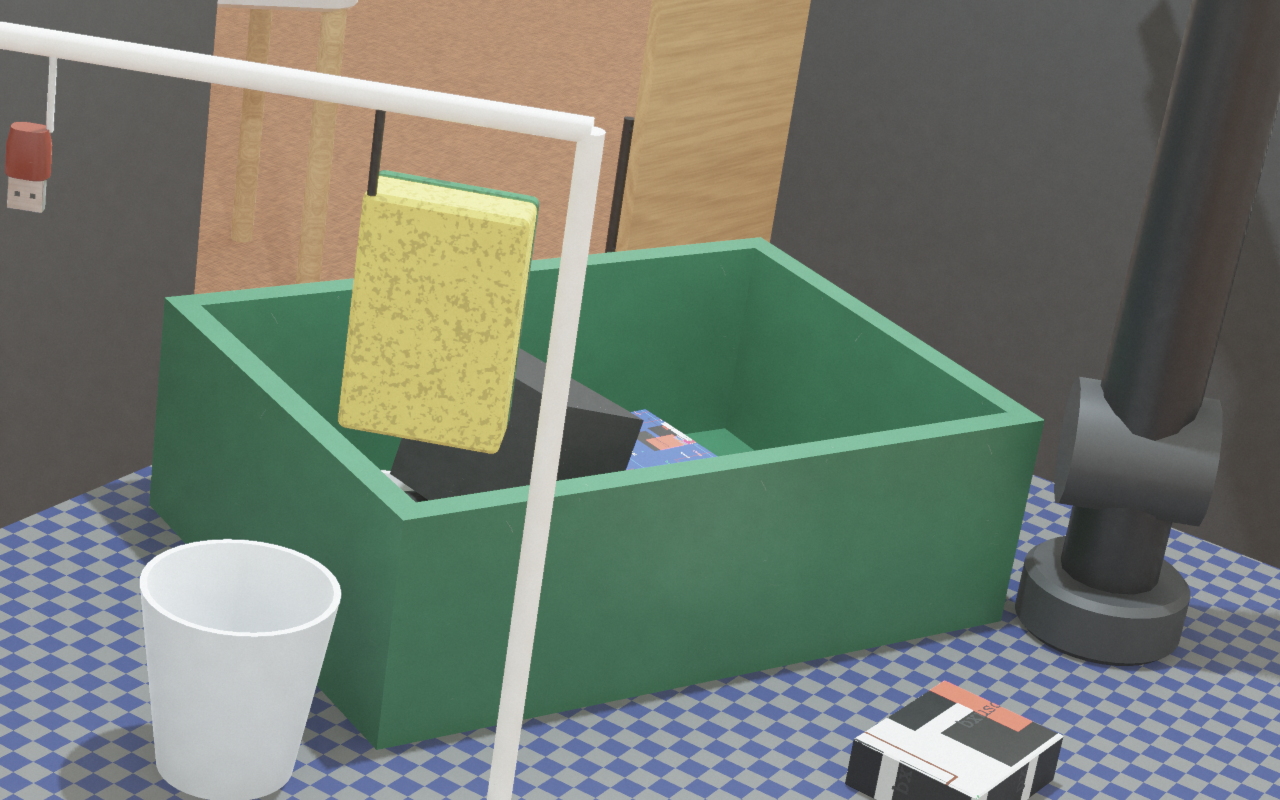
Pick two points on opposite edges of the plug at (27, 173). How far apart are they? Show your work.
True size ~ 3.1 cm
Edge pixels: (25, 210), (30, 123)
Apparent size = sqrt((30 - 25)**2 + (210 - 123)**2) = 87 px
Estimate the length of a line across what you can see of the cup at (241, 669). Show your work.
True size ~ 7.5 cm
Edge pixels: (148, 669), (320, 669)
Apparent size = 320 - 148 = 172 px
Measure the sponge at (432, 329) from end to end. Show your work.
True size ~ 9.0 cm
Edge pixels: (417, 440), (454, 182)
Apparent size = sqrt((454 - 417)**2 + (440 - 182)**2) = 261 px
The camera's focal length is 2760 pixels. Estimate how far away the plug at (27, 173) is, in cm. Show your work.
Depth = focal length * true size / apparent size = 2760 * 3.1 / 87 = 98.3 cm
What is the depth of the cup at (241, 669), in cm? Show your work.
Depth = focal length * true size / apparent size = 2760 * 7.5 / 172 = 120.3 cm
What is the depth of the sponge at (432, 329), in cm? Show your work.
Depth = focal length * true size / apparent size = 2760 * 9.0 / 261 = 95.2 cm
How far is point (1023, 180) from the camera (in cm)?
196.3
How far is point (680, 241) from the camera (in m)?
2.638
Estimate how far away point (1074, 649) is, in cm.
145.3
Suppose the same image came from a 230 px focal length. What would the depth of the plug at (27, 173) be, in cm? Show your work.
Depth = focal length * true size / apparent size = 230 * 3.1 / 87 = 8.2 cm
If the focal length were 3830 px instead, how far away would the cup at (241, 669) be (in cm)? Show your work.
Depth = focal length * true size / apparent size = 3830 * 7.5 / 172 = 167.0 cm
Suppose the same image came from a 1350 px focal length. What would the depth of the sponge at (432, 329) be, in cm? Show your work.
Depth = focal length * true size / apparent size = 1350 * 9.0 / 261 = 46.6 cm
